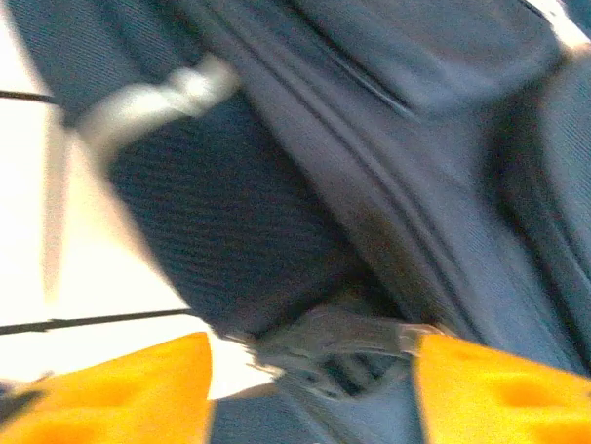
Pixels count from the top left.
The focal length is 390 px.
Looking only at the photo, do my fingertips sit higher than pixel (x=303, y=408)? yes
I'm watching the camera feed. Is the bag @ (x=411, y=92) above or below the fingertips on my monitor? above
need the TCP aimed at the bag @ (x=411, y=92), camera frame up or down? up
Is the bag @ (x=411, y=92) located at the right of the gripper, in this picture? yes
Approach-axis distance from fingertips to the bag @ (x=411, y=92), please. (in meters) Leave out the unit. 0.050
